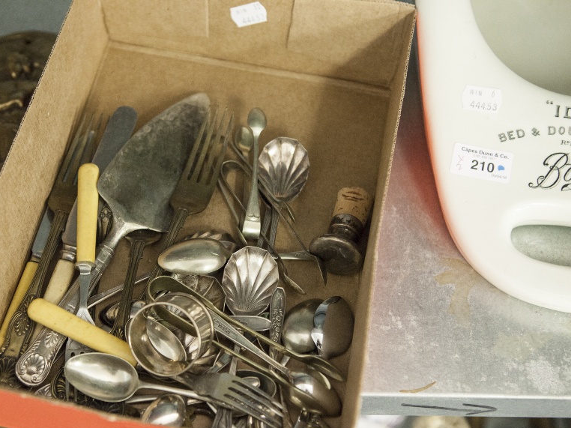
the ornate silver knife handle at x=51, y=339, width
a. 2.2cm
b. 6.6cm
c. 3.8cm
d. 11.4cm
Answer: a. 2.2cm
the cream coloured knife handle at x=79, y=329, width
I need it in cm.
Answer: 1.5cm.
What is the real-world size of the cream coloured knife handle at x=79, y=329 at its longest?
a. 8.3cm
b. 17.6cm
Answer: a. 8.3cm
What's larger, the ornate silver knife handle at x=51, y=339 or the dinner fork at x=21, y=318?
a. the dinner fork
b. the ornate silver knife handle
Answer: a. the dinner fork
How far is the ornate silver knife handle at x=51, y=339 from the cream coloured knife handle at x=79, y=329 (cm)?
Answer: 2.2cm.
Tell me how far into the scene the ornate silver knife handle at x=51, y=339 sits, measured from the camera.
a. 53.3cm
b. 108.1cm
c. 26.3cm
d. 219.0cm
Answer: a. 53.3cm
